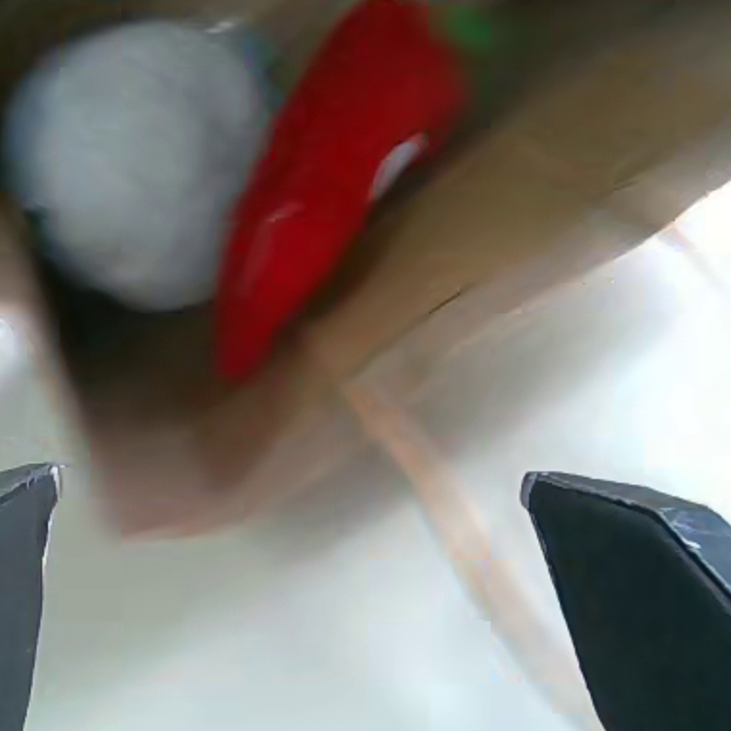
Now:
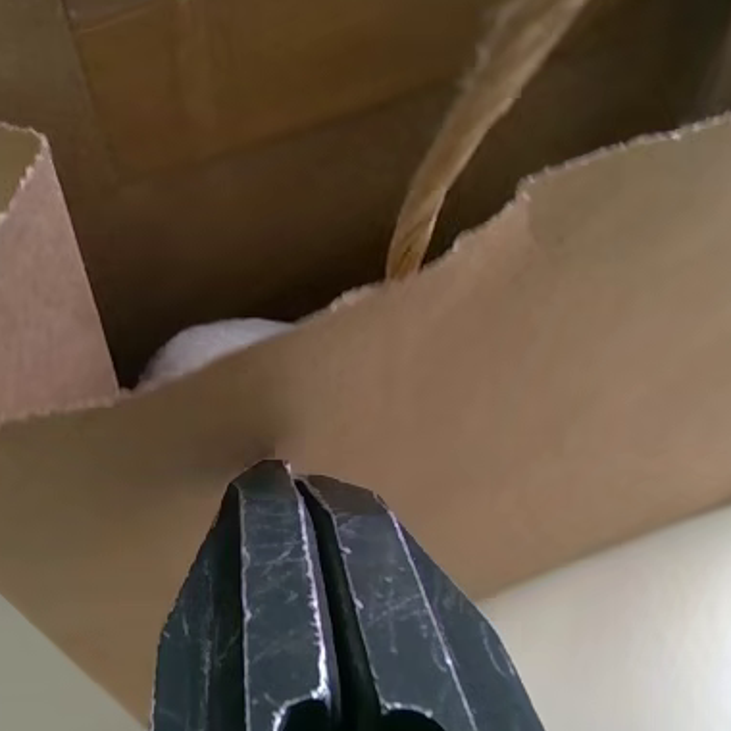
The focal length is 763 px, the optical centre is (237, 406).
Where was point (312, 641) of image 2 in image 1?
on the gripper
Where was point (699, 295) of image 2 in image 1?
out of view
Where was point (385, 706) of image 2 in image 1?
on the gripper
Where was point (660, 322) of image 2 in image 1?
out of view
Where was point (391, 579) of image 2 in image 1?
on the gripper
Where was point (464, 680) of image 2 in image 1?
on the gripper
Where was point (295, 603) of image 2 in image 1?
on the gripper
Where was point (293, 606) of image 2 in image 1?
on the gripper
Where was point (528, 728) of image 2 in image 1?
on the gripper
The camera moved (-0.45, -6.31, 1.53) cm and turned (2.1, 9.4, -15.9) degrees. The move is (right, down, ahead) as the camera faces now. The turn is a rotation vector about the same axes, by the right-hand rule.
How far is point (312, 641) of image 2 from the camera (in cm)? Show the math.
Match in image 1: it moves with the camera, so can't triangulate
Depth ≈ 6.1 cm
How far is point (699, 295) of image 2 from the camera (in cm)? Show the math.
Match in image 1: out of view, so can't triangulate
Depth ≈ 11.0 cm
